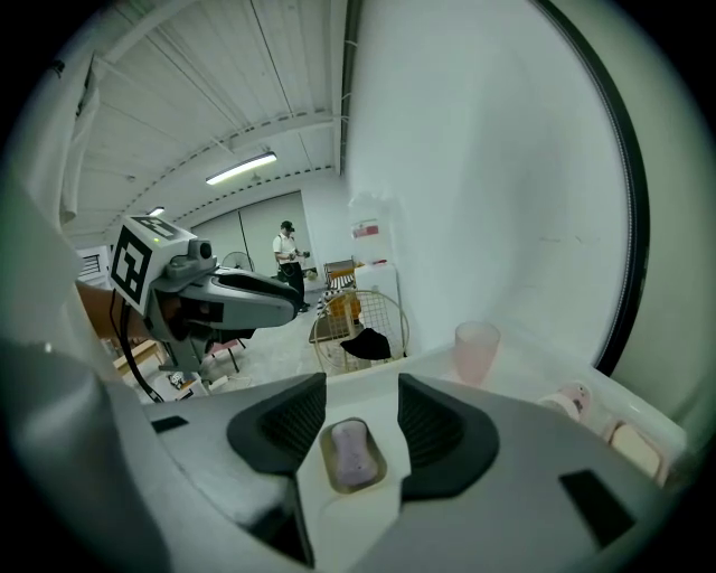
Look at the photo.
How far is the surface at (x=298, y=362) from me, looking through this camera? (in centimeters) Reply in plain English. I'd estimate 170.2 cm.
Please report the distance between the lens and the surface at (x=361, y=253). (in centimeters) Reply in plain English. Somewhere near 119.0 cm.
Tell me which of the surface at (x=387, y=226) and the surface at (x=454, y=321) is more distant from the lens. Reply in plain English. The surface at (x=387, y=226) is more distant.
Check whether the surface at (x=285, y=156) lies at a greater depth than the surface at (x=387, y=256). (Y/N) Y.
Camera-to-surface at (x=255, y=285) range? (in centimeters) Reply in plain English. Maybe 18.2 cm.
Give the 3D distance separating the surface at (x=285, y=156) and the surface at (x=298, y=362). (in centimeters) Reply in plain English. 341.9 cm or so.
